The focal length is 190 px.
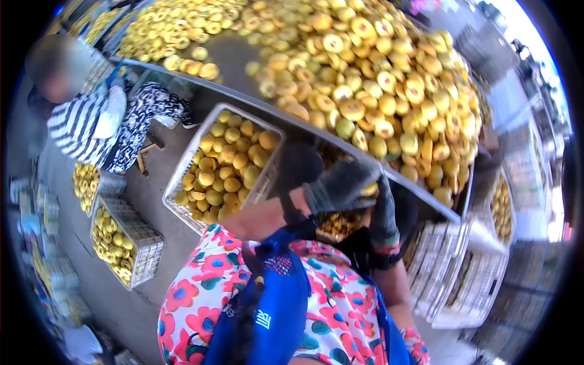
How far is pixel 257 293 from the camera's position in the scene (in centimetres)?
17.6

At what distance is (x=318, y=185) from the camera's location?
353 mm

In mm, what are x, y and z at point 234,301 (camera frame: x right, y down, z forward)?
(-67, 145, 181)

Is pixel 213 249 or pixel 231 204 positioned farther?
pixel 231 204

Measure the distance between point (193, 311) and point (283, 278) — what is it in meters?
0.145

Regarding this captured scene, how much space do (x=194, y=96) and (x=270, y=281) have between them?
1226mm

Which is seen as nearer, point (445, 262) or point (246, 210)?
point (246, 210)

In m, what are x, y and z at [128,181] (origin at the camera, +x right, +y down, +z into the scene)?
(-1.176, 0.011, 0.971)

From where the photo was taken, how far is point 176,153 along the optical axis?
3.360 ft

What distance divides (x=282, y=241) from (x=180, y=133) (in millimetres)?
1016

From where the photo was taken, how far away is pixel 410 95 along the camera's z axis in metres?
0.468

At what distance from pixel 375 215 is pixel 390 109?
383 millimetres

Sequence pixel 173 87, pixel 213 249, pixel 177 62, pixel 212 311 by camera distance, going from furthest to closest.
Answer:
pixel 173 87, pixel 177 62, pixel 213 249, pixel 212 311

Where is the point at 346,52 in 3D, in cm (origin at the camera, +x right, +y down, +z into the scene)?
(20.0, -46.2, 54.6)

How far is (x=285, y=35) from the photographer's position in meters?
0.586

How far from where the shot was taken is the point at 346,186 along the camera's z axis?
320 millimetres

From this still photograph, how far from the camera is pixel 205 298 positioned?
164 millimetres

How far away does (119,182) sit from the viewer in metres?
0.893

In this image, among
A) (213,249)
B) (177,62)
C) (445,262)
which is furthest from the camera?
(177,62)

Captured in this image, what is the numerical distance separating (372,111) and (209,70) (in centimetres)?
58.9

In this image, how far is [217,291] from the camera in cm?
18.2

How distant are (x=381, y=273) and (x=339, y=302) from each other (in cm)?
16.7

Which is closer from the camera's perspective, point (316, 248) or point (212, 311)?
point (212, 311)
